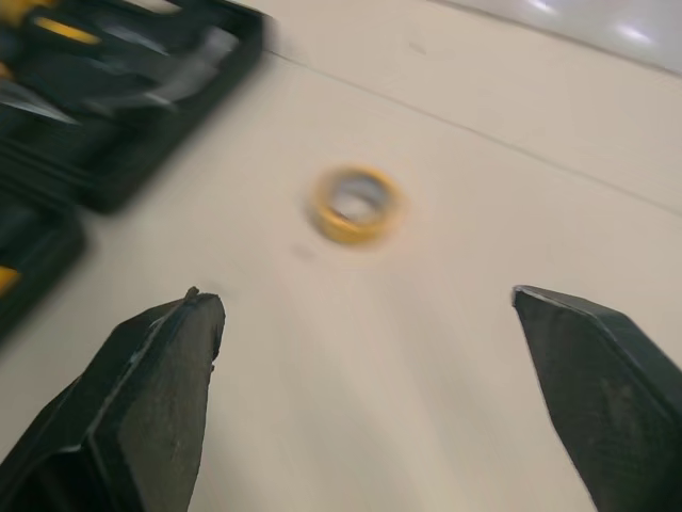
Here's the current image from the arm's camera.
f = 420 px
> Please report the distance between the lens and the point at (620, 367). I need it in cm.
6.3
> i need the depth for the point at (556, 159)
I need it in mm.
314
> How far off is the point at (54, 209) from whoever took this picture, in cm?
22.1
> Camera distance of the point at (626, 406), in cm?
6.2
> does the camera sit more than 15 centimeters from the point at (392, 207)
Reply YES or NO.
YES
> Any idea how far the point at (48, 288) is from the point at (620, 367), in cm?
24.5
